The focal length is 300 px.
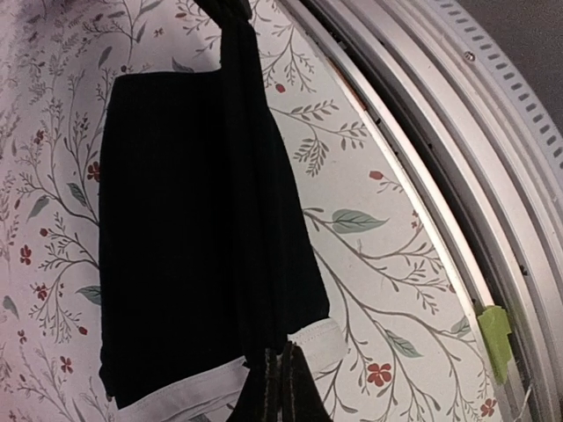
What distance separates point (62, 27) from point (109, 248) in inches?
11.04

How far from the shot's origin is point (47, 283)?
0.175m

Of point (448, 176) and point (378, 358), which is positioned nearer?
point (378, 358)

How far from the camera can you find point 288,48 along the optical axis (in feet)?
0.670

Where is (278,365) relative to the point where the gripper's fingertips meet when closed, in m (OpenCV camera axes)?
(0.000, -0.005, -0.013)

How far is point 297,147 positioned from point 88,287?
0.171 metres

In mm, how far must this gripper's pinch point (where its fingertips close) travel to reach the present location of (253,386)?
27

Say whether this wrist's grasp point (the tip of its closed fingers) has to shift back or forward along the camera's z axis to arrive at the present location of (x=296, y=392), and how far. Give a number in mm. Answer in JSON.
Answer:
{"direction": "back", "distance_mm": 29}

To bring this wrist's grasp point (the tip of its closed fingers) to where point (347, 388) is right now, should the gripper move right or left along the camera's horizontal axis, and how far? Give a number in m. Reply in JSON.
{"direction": "right", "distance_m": 0.040}

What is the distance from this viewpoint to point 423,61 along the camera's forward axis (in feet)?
0.641

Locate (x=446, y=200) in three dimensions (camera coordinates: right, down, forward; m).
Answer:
(0.121, -0.005, 0.193)

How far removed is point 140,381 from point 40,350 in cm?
9.8

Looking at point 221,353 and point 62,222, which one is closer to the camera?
point 221,353

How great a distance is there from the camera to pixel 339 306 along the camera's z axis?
0.162 meters

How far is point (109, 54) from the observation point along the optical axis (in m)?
0.218

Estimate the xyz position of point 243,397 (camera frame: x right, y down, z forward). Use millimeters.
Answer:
(-9, 47, 63)

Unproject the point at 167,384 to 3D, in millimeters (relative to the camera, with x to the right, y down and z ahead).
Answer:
(-69, 110, 155)

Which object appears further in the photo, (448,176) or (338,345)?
(448,176)

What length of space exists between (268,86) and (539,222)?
22.3cm

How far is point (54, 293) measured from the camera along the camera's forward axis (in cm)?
17.3

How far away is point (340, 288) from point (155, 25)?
0.263 meters

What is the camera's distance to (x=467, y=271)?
17.9 centimetres

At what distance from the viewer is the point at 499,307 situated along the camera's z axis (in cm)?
16.8

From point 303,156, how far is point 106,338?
173 mm

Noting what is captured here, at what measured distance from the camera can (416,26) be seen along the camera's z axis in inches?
8.03
